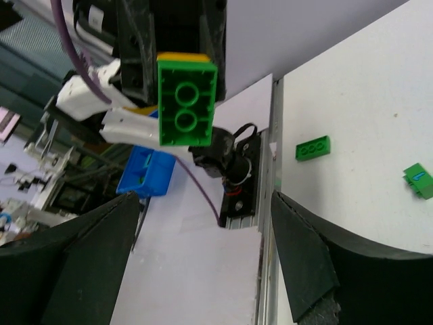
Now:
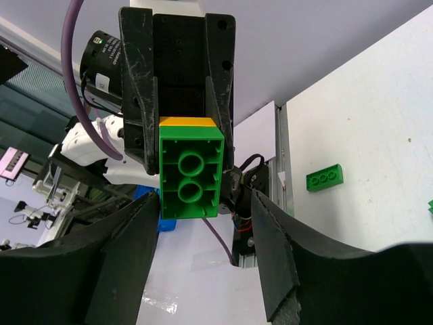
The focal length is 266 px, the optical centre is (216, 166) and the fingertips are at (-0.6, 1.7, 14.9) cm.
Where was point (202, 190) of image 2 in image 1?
[196, 120]
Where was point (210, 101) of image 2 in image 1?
[204, 40]
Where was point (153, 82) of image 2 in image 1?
[149, 20]
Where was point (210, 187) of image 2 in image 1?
[204, 117]
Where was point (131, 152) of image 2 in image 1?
[130, 91]
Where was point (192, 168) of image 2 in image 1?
[188, 99]
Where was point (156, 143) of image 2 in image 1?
[157, 74]
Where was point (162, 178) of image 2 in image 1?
[161, 104]
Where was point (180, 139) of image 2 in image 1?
[177, 69]
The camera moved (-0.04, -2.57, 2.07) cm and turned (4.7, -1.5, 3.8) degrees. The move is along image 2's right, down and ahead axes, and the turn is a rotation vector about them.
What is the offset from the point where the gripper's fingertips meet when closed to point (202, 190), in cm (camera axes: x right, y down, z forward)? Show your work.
In image 1: (196, 120)
Lens distortion: small
With the camera's turn undone = (196, 120) rotated by (-4.7, 1.5, -3.8) degrees = (201, 143)
Disparity in y = 143 - 190 = -47 px
Pixels from centre = 143 - 166 = -23 px
Depth = (focal length · move down - pixels from centre · move ahead) / disparity = (266 · (-2.57) - (-23) · 2.07) / (-47) = (-683.62 - (-47.61)) / (-47) = -636.01 / (-47) = 13.5 cm
Right of the camera = (x - centre x) · depth / focal length = (202 - 216) · 13.5 / 266 = -0.7 cm
Down from the camera = (y - centre y) · depth / focal length = (190 - 166) · 13.5 / 266 = 1.2 cm
Offset = (right, down, depth) - fingertips = (-0.7, 1.2, 13.5) - (-0.6, 1.7, 14.9) = (-0.1, -0.5, -1.4) cm
Would closing now pinch that exact spot? maybe
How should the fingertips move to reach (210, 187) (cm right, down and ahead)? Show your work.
In image 1: (204, 117)
Lens distortion: small
With the camera's turn undone = (204, 117) rotated by (-4.7, 1.5, -3.8) degrees = (209, 140)
Disparity in y = 140 - 187 = -47 px
Pixels from centre = 140 - 166 = -26 px
Depth = (focal length · move down - pixels from centre · move ahead) / disparity = (266 · (-2.57) - (-26) · 2.07) / (-47) = (-683.62 - (-53.82)) / (-47) = -629.8 / (-47) = 13.4 cm
Right of the camera = (x - centre x) · depth / focal length = (210 - 216) · 13.4 / 266 = -0.3 cm
Down from the camera = (y - centre y) · depth / focal length = (187 - 166) · 13.4 / 266 = 1.1 cm
Offset = (right, down, depth) - fingertips = (-0.3, 1.1, 13.4) - (-0.6, 1.7, 14.9) = (0.3, -0.6, -1.5) cm
Would closing now pinch that exact spot? maybe
